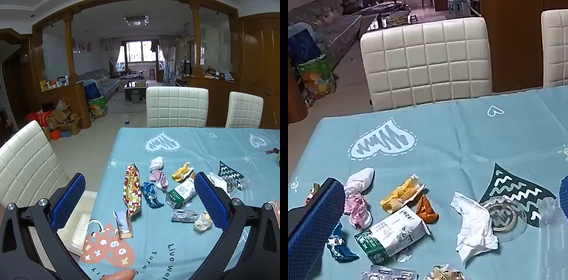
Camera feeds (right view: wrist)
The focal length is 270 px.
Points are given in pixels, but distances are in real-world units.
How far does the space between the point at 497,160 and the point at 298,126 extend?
7.392 ft

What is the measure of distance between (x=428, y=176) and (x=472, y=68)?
43.0cm

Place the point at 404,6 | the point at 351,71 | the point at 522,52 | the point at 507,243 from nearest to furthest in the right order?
the point at 507,243 < the point at 522,52 < the point at 351,71 < the point at 404,6

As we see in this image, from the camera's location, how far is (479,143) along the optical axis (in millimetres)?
591

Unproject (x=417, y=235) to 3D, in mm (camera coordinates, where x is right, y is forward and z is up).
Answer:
(-18, 409, -152)

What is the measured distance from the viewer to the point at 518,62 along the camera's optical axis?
207.9 centimetres

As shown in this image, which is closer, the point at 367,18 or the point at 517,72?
the point at 517,72

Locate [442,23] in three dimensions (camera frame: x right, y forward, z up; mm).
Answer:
(40, 761, 353)

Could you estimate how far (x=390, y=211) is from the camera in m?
0.472

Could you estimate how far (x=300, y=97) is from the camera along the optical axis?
7.901 ft

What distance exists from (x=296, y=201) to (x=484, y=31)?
69.3 centimetres

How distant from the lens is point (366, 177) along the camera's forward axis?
1.709ft

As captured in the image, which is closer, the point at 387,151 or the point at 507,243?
the point at 507,243

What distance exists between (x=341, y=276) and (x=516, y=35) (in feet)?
6.798

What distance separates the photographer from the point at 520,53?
2030 mm

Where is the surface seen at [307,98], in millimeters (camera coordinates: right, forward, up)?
(-1297, 2628, 411)

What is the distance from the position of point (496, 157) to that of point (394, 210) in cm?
23.6

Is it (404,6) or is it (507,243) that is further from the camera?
(404,6)

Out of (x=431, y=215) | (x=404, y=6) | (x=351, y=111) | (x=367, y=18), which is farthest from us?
(x=367, y=18)

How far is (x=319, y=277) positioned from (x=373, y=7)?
5.207m

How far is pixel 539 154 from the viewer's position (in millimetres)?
528

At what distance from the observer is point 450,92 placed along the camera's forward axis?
85.3 cm

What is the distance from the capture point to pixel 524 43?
1983mm
